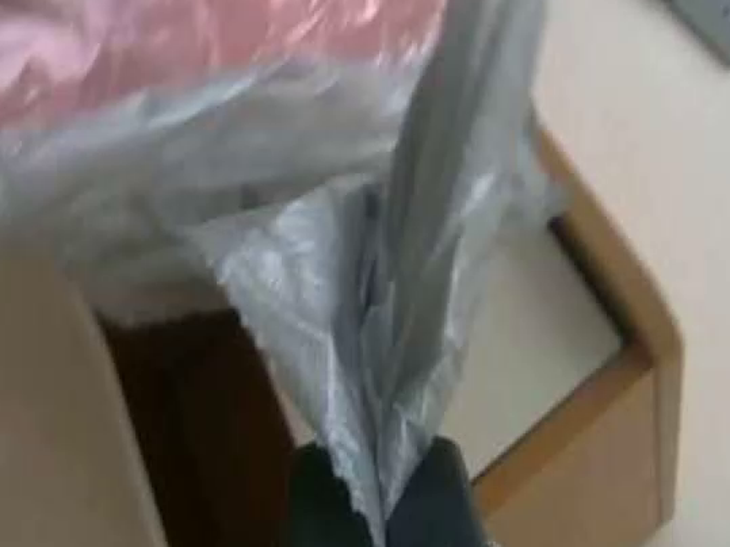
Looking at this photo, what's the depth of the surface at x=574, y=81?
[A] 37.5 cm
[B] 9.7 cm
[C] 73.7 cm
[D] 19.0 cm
C
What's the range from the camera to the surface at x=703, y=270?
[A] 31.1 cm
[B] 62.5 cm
B
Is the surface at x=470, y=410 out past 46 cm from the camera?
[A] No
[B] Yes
A
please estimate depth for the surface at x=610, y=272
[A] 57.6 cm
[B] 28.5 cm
B
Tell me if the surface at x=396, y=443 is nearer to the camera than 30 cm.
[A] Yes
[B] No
A
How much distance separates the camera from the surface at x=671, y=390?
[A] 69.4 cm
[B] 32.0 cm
B
